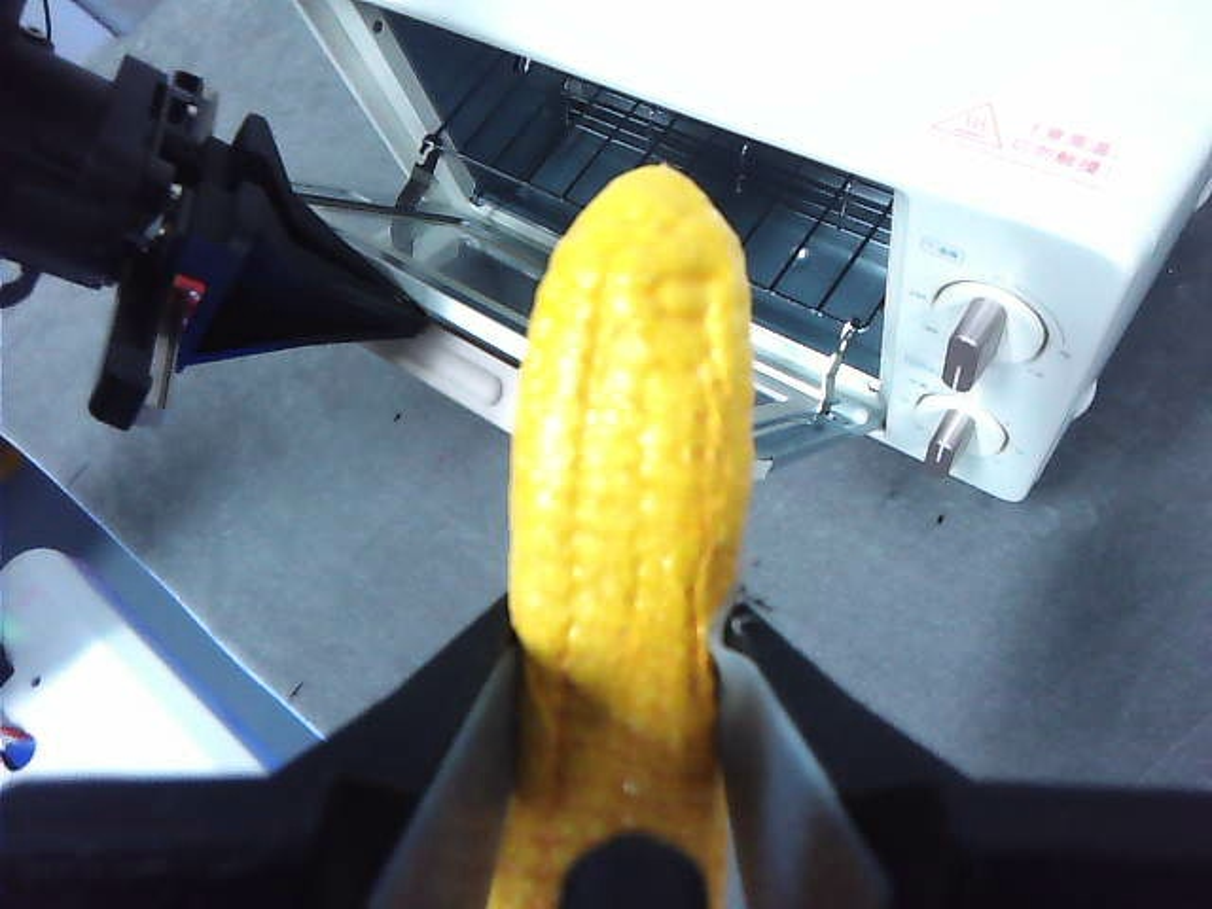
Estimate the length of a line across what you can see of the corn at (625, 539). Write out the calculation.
True span ≈ 3.0 cm
Edges: (512, 534), (739, 545)
Span in pixels = √((739 − 512)² + (545 − 534)²) = 227 px
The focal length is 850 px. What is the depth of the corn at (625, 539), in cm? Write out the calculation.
Distance = focal length × true span / span in pixels = 850 × 3.0 / 227 = 11.2 cm
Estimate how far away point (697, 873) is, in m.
0.099
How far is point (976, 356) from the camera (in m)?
0.264
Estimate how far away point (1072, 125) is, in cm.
23.8
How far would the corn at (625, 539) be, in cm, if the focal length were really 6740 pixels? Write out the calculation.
Distance = focal length × true span / span in pixels = 6740 × 3.0 / 227 = 89.1 cm
